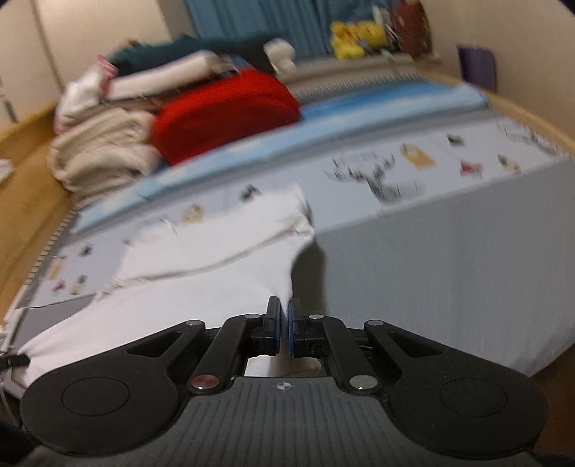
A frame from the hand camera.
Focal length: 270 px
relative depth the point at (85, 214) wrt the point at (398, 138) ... 254mm
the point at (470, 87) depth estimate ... 783mm
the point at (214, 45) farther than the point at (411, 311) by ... 539mm
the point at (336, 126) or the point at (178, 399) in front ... the point at (178, 399)
